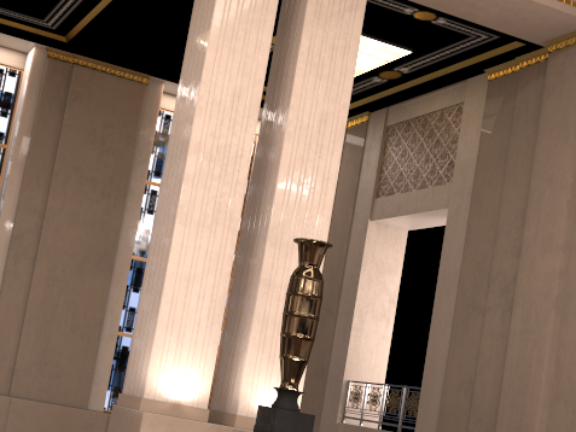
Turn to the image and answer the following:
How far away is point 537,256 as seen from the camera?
518 inches

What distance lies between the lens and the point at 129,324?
18016mm

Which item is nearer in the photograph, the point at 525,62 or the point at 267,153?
the point at 267,153

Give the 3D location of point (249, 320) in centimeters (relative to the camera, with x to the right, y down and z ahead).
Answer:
(-40, 109, 1109)

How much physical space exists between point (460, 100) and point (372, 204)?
2394 mm

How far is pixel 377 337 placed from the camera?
17192mm

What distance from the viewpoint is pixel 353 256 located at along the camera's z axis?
17487 mm

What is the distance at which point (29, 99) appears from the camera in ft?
55.8

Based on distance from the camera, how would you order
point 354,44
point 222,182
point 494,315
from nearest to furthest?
point 222,182
point 354,44
point 494,315

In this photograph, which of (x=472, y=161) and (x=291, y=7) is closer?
(x=291, y=7)

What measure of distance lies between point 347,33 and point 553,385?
15.4 ft

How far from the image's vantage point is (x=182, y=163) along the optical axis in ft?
35.8

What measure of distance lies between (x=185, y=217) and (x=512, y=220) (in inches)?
198

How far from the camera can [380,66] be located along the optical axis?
16247 mm

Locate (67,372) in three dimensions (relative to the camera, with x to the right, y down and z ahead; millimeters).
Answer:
(-3547, 2517, 16773)

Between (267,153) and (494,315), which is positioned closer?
(267,153)

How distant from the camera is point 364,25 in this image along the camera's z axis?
1472cm

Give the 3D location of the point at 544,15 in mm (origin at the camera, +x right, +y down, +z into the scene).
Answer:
(2997, -2367, 13152)

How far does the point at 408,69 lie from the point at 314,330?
7.35m

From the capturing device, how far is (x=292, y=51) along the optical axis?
1170cm

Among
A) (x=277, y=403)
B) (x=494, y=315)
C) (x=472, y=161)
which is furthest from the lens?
(x=472, y=161)

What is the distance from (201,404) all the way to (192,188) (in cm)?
220

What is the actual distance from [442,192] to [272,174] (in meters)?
4.91
